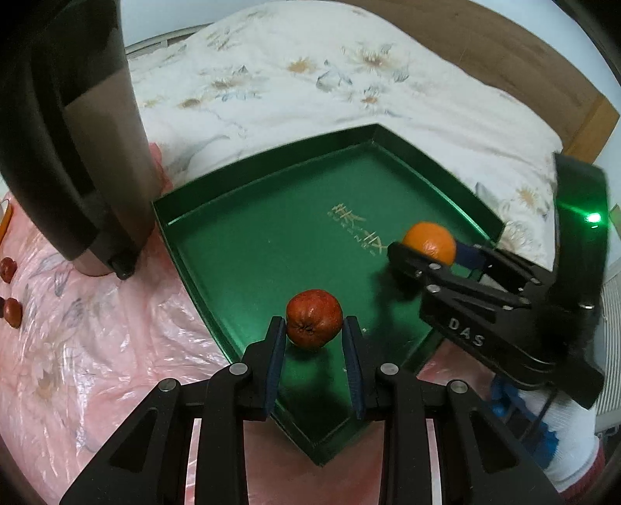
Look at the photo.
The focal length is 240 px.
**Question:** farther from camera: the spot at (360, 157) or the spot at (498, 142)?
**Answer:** spot at (498, 142)

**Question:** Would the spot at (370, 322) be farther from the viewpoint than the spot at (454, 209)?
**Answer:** nope

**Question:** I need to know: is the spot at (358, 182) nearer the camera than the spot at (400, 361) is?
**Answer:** nope

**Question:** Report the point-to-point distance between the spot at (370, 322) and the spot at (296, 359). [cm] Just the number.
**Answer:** 5.9

